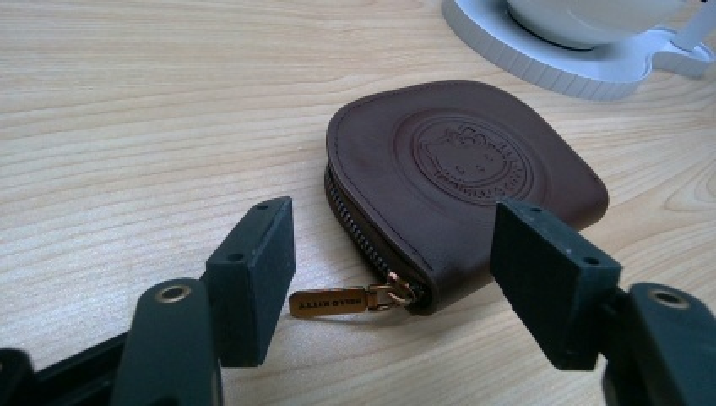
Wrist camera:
Please tell me the depth of the brown leather coin pouch at pixel column 460, row 173 as seen from the camera. -> 138mm
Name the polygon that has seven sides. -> Heptagon
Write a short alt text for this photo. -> Gripper reaching for a small zipped pouch
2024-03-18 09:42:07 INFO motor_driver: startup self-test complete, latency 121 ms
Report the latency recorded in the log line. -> 121 ms
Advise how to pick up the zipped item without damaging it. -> Grip its sides gently, avoiding the zipper pull
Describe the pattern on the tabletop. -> Light wood grain
